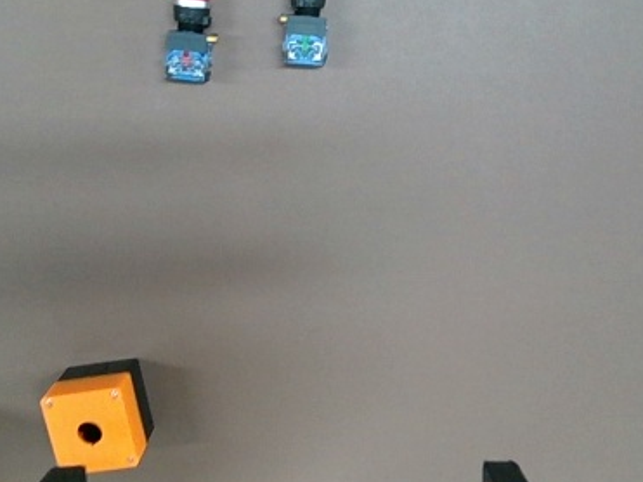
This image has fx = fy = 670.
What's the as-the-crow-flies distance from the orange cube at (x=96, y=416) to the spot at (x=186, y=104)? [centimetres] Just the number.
28.4
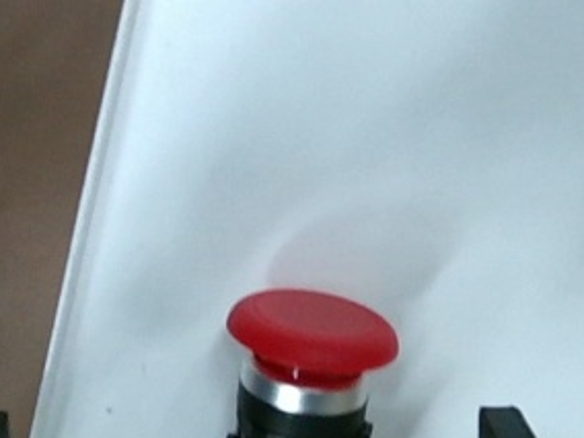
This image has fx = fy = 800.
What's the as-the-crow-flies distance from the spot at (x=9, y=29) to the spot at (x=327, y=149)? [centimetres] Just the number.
19.8
